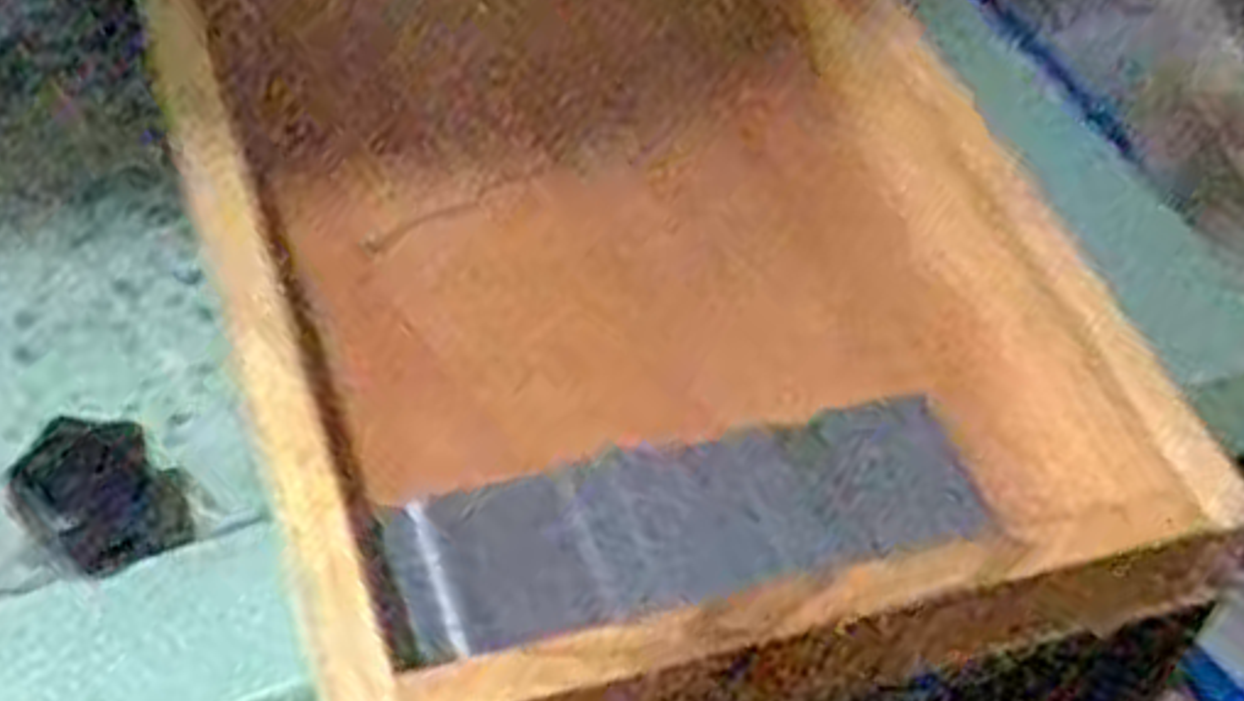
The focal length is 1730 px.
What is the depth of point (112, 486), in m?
0.355
